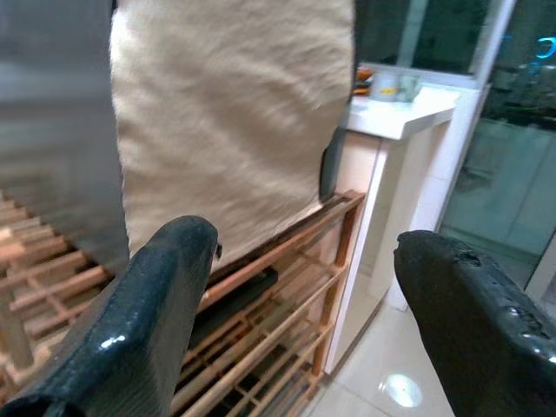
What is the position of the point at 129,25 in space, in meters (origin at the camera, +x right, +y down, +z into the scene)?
(-0.105, -0.129, 0.253)

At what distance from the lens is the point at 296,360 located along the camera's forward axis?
0.804 metres

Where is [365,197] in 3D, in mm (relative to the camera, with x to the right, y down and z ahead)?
(193, -16, 757)

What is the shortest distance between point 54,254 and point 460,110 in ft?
3.499

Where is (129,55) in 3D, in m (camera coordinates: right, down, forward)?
(-0.107, -0.110, 0.257)

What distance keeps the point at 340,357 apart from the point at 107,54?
94.9cm

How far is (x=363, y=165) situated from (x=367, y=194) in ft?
0.207

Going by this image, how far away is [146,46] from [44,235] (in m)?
0.342

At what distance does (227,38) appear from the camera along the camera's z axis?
0.308 metres

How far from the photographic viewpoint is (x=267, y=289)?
0.720 m

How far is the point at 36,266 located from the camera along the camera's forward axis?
1.442 ft

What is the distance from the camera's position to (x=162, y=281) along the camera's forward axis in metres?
0.065

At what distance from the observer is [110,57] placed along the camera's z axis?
256mm

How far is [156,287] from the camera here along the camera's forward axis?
0.063m

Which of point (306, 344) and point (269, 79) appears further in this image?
point (306, 344)

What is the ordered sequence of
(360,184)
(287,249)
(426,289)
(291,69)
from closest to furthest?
(426,289) → (291,69) → (287,249) → (360,184)

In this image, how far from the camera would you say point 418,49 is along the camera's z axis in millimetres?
1133

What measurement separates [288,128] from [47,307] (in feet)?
1.096

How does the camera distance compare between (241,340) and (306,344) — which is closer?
(241,340)

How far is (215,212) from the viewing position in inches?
14.76

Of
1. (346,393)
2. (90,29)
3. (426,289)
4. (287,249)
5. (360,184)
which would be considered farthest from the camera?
(346,393)

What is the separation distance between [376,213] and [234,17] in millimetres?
585

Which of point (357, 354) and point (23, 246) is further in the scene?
point (357, 354)
